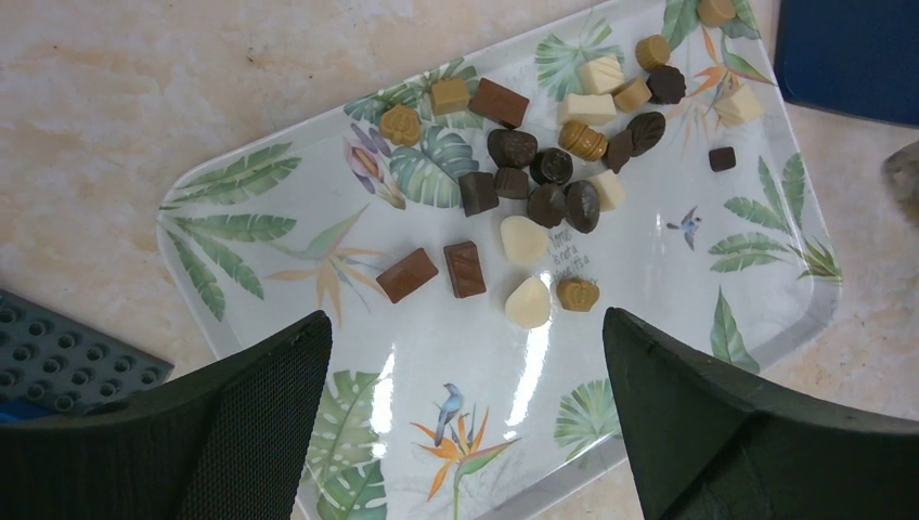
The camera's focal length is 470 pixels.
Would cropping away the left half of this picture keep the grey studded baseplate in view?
No

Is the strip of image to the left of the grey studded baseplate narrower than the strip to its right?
Yes

